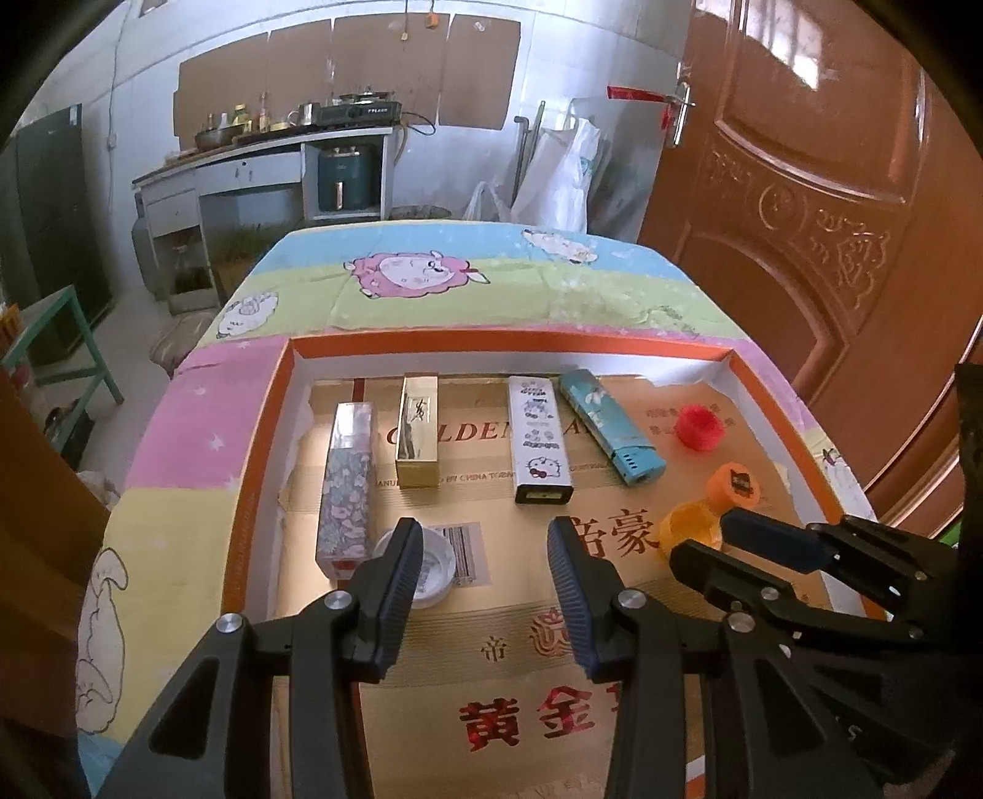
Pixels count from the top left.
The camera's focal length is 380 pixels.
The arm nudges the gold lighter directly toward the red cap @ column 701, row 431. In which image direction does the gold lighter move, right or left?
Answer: right
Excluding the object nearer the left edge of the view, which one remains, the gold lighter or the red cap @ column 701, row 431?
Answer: the red cap
